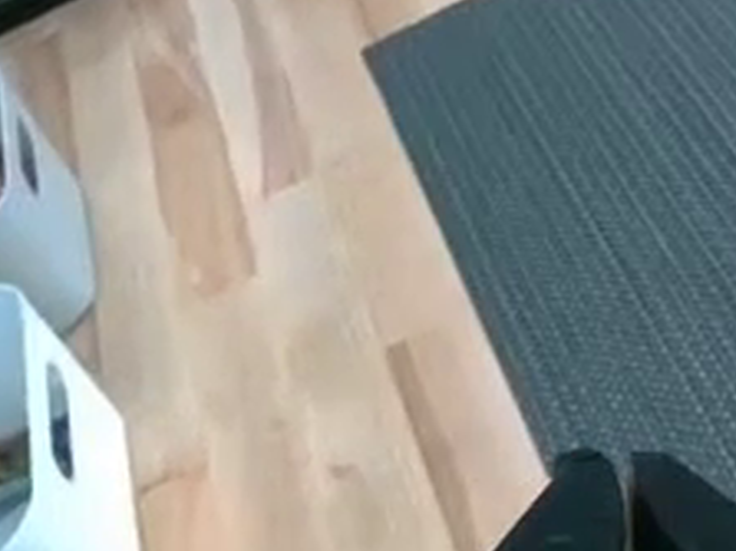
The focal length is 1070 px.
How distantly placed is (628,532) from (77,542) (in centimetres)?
36.2

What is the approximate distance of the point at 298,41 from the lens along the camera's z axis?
25.33 inches

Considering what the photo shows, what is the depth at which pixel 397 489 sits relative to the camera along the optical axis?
0.425 metres

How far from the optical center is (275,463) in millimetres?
459

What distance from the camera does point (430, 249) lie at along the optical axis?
49.9 centimetres

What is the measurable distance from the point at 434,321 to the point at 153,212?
196 millimetres

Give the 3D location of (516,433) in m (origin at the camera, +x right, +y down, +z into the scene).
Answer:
(0.059, 0.062, 0.418)

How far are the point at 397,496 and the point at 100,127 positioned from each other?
0.344m

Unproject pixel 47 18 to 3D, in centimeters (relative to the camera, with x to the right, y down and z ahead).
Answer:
(-21.2, -17.4, 77.8)

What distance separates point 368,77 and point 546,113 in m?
0.117

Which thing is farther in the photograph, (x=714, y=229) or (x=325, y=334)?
(x=325, y=334)

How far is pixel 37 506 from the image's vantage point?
39.7 cm

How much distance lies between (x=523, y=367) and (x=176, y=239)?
0.220 metres

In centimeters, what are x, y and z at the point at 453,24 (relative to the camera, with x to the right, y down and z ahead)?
(4.9, -13.7, 59.7)

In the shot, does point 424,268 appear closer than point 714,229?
No

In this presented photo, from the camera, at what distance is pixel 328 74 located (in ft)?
2.013

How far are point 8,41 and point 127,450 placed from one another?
39.2cm

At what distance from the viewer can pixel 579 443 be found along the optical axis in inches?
15.85

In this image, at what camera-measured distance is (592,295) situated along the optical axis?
0.444 metres

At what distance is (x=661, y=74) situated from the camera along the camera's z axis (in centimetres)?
50.9
